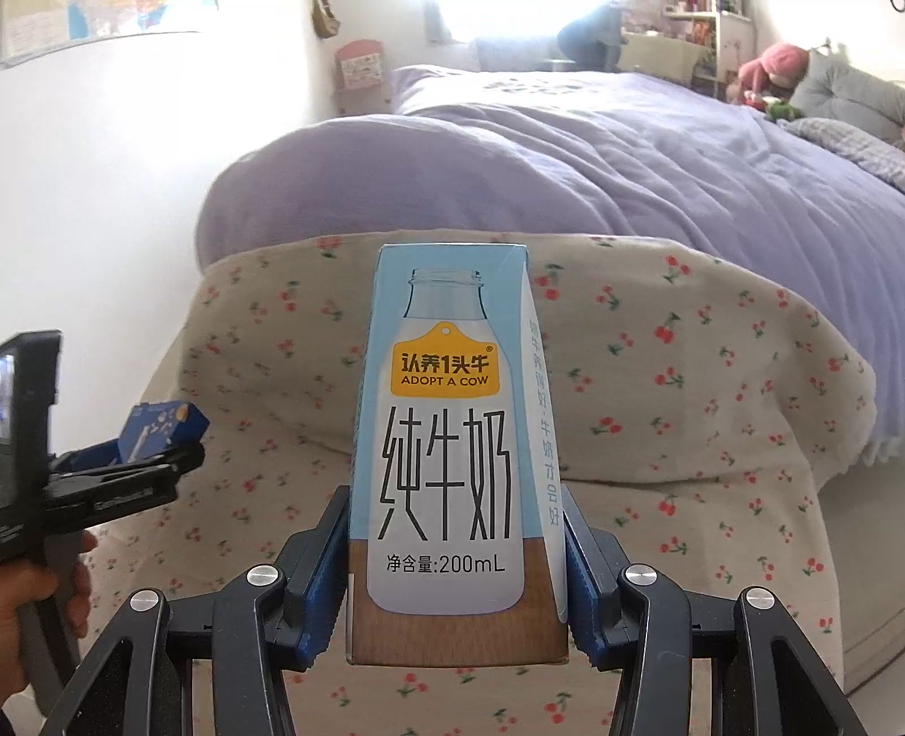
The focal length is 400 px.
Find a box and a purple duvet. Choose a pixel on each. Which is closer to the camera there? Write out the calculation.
Box: pixel (457, 543), depth: about 8.2 cm
Purple duvet: pixel (601, 154), depth: about 30.9 cm
Comparison: 8.2 < 30.9
Answer: box
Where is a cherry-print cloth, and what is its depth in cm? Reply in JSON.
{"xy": [708, 399], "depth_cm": 21.3}
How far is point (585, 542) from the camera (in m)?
0.084
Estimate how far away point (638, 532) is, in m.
0.224
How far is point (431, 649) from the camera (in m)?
0.072
